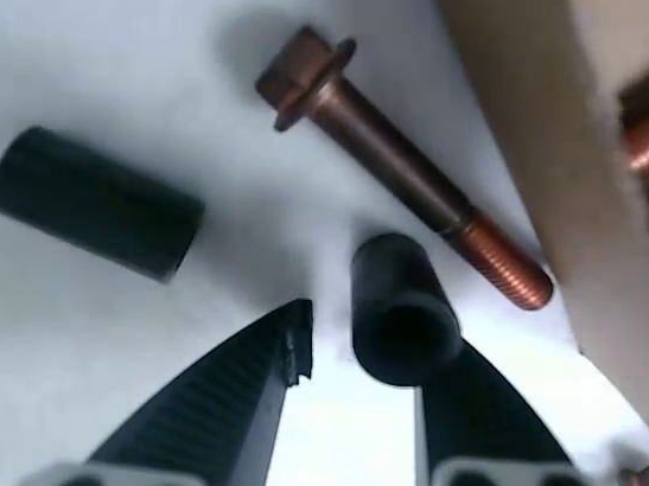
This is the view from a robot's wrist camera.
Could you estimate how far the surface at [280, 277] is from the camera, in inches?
About 5.1 inches.
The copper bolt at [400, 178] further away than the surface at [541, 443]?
Yes.
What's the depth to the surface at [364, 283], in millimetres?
About 112 millimetres.
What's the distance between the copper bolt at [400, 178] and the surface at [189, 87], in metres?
About 0.047 metres.
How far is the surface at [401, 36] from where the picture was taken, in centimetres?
About 10.8 centimetres.
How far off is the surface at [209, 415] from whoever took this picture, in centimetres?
About 9.6 centimetres.
